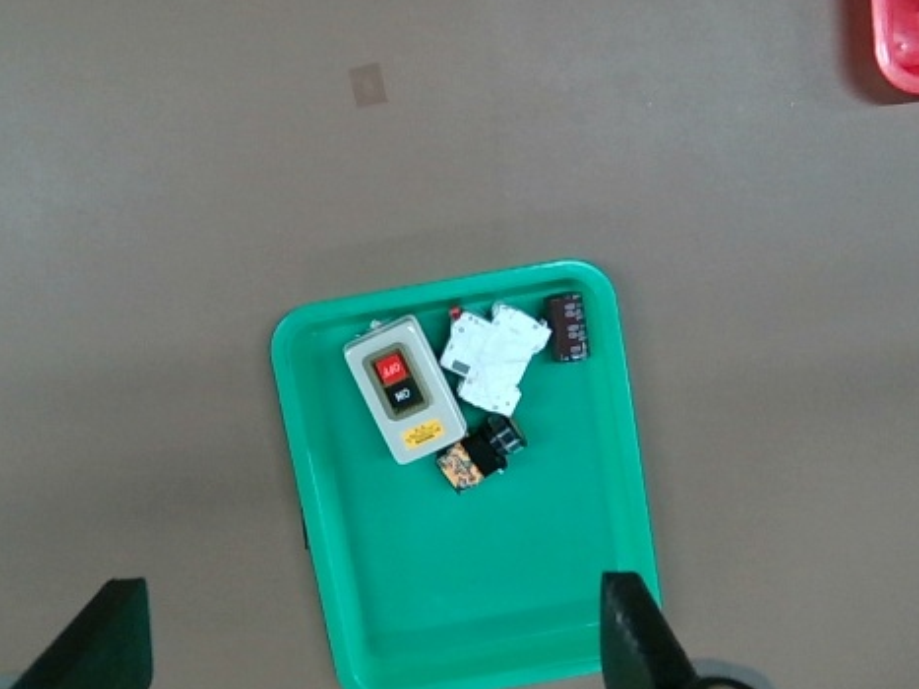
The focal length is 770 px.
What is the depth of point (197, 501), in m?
0.62
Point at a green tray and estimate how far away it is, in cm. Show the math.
Location: (453, 593)
Edge pixels: (435, 282), (506, 685)
Size in the image = sqrt((506 - 435)**2 + (685 - 282)**2) = 409 px
Actual size ~ 33.0 cm
Distance from the camera = focal length * actual size / size in the image = 770 * 33.0 / 409 = 62.1 cm
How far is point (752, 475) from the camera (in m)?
0.62
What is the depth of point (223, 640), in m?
0.63
